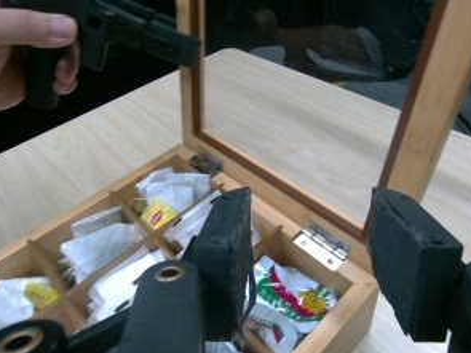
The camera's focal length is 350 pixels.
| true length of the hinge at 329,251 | 3.7 cm |
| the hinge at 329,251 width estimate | 1.8 cm |
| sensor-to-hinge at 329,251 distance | 24.0 cm |
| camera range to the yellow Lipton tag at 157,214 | 29.3 cm |
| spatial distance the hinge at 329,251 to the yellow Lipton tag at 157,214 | 15.0 cm |
